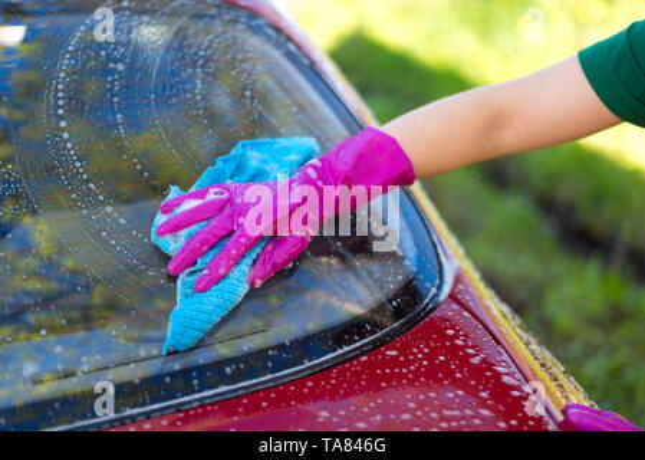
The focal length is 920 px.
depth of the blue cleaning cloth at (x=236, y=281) 0.902m
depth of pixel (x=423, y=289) 0.978m
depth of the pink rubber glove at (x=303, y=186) 0.980m
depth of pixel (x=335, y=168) 0.992m
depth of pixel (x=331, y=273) 0.940m
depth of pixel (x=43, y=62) 0.953m
